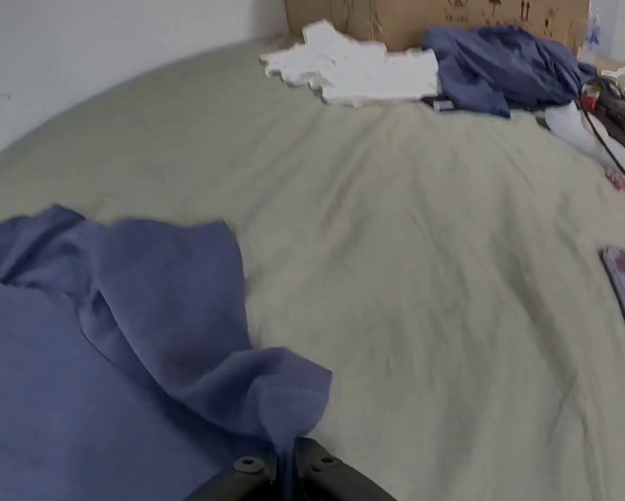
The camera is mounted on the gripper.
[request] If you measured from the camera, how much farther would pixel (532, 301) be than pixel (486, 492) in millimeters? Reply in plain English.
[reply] Measured from the camera, pixel (532, 301) sits behind pixel (486, 492) by 69 millimetres.
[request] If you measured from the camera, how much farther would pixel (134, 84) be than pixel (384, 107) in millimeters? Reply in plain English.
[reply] Measured from the camera, pixel (134, 84) sits behind pixel (384, 107) by 343 millimetres.
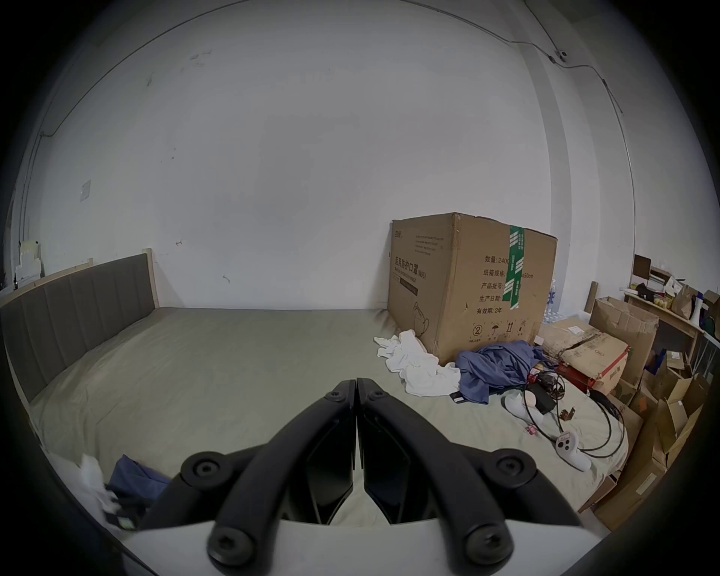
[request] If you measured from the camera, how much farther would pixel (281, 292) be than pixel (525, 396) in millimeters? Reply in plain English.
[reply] Measured from the camera, pixel (281, 292) sits behind pixel (525, 396) by 707 millimetres.
